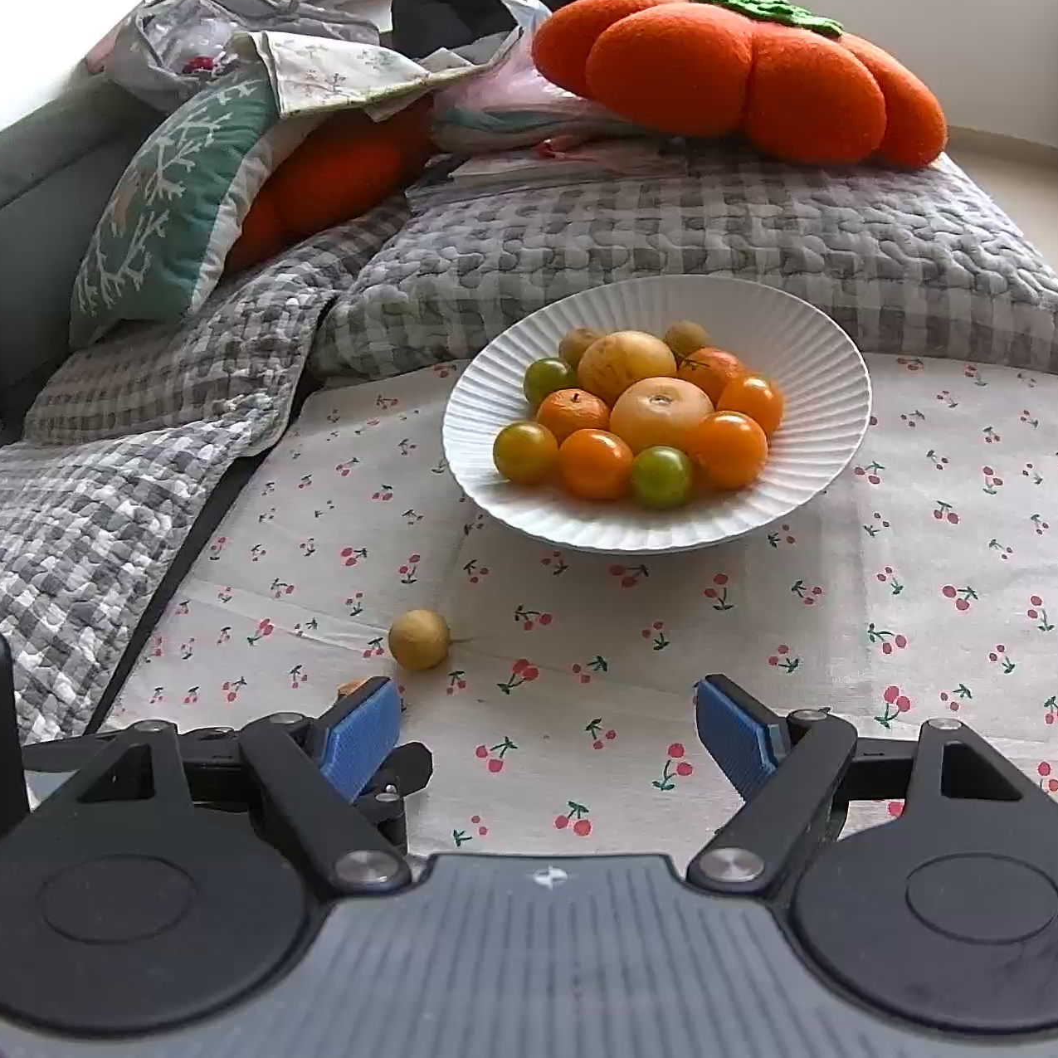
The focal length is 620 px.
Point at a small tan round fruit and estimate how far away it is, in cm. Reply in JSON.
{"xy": [421, 636], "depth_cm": 25.7}
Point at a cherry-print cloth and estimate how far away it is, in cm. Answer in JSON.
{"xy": [1006, 565], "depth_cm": 22.5}
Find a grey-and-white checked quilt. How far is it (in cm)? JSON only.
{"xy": [909, 258], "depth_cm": 30.1}
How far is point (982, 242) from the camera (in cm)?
29.2
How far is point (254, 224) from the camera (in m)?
0.501
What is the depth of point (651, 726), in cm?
22.7
